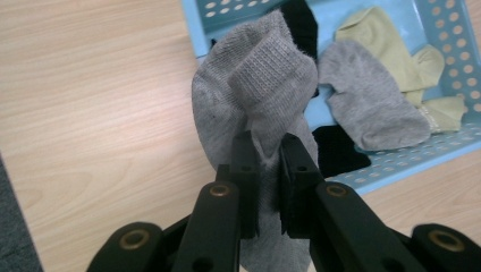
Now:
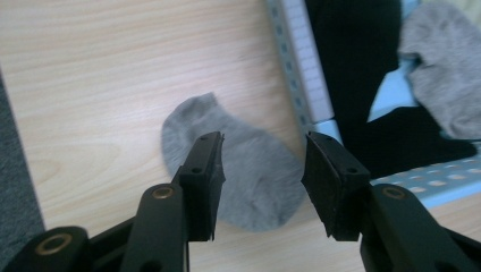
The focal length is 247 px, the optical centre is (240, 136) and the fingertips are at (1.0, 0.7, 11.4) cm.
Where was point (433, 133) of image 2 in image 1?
[348, 146]
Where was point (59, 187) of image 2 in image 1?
[43, 210]
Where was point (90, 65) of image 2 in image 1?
[62, 109]
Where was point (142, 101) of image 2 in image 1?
[108, 135]
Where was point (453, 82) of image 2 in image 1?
[360, 105]
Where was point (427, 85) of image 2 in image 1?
[342, 107]
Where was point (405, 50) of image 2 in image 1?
[321, 81]
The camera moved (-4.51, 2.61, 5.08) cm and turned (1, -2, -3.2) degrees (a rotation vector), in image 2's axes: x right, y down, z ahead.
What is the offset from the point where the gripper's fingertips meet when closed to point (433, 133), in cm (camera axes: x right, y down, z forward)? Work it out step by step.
Match in image 1: (348, 146)
Lens distortion: small
Without the rotation = (348, 146) rotated by (-1, 2, 3.2) degrees = (358, 157)
Shift in x = 358 - 433 = -75 px
Pixels from centre = 358 - 240 = 118 px
Depth = (focal length · move right - pixels from centre · move ahead) / shift = (247 · (-4.51) - 118 · 5.08) / (-75) = (-1113.97 - 599.44) / (-75) = -1713.41 / (-75) = 22.8 cm
Right of the camera ≈ 18.0 cm
Down from the camera ≈ -0.3 cm
From the fingertips = (right, down, depth) - fingertips = (18.0, -0.3, 22.8) - (1.0, 0.7, 11.4) = (17.0, -1.0, 11.4) cm
Between the fingers? no
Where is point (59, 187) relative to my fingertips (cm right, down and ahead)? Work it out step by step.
Match in image 1: (43, 210)
Lens distortion: small
Without the rotation = (43, 210) rotated by (-1, 2, 3.2) degrees = (52, 202)
Shift in y = 202 - 187 = 15 px
Pixels from centre = 202 - 136 = 66 px
Depth = (focal length · move down - pixels from centre · move ahead) / shift = (247 · 2.61 - 66 · 5.08) / 15 = (644.67 - 335.28) / 15 = 309.39 / 15 = 20.6 cm
Right of the camera ≈ -15.3 cm
Down from the camera ≈ 4.4 cm
From the fingertips = (right, down, depth) - fingertips = (-15.3, 4.4, 20.6) - (1.0, 0.7, 11.4) = (-16.3, 3.7, 9.2) cm
Between the fingers? no
